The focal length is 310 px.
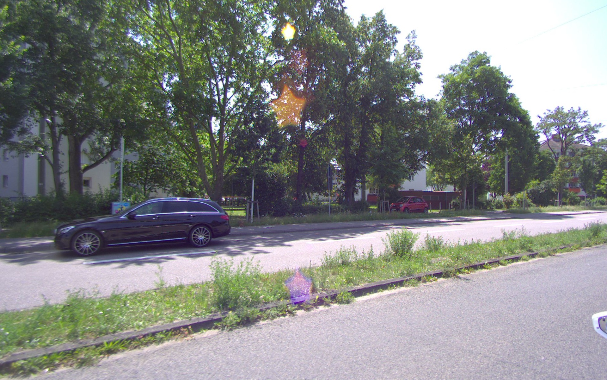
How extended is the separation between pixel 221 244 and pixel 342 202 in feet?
56.3

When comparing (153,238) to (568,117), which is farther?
(568,117)

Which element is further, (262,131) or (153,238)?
(262,131)

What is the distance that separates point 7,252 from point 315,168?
18.5 meters

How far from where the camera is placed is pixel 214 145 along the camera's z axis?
69.0 ft

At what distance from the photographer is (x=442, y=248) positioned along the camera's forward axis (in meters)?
7.41

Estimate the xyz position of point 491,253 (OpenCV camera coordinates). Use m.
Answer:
(4.24, 1.35, 7.11)

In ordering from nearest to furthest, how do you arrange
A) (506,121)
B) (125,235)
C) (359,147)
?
(125,235), (359,147), (506,121)

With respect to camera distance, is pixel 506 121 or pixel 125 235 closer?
pixel 125 235

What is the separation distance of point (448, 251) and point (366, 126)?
20.7m

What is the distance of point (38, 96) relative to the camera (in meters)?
13.3

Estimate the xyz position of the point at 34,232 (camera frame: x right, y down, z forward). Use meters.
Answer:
(-9.76, 1.39, 11.19)

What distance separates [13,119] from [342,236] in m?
12.4

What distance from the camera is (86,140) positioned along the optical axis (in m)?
35.2

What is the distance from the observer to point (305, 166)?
22825 millimetres

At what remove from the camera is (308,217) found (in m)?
17.7

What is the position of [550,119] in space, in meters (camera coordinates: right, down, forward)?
(40.56, -11.64, 51.59)

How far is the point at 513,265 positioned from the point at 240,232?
7.33 metres

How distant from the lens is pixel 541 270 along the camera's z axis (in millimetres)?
6149

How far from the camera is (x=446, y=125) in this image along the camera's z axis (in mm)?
28427

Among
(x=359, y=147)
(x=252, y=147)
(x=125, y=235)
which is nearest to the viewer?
(x=125, y=235)

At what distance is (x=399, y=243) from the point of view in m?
7.02

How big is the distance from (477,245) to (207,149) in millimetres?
20721
